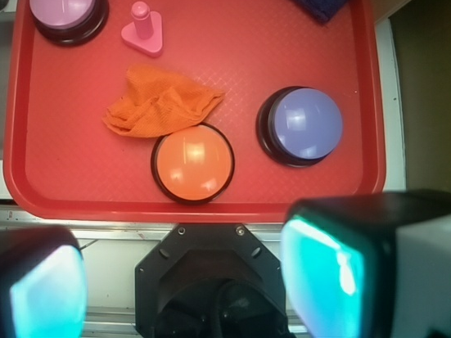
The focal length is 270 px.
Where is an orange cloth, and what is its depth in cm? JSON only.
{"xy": [160, 105], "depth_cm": 24.6}
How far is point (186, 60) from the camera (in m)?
0.298
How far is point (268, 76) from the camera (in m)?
0.296
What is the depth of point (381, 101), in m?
0.278
